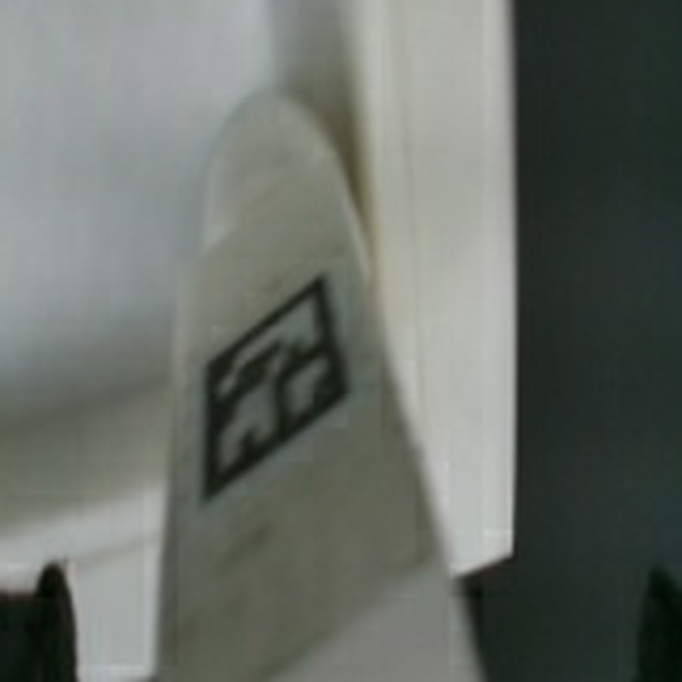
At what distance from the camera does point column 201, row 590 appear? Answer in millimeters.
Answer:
77 millimeters.
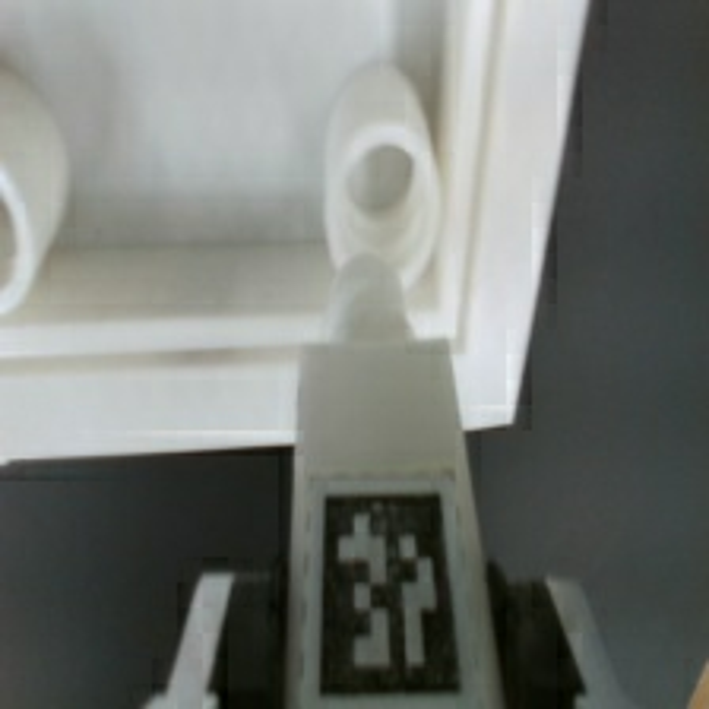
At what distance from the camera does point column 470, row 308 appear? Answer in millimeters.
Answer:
160 millimeters.
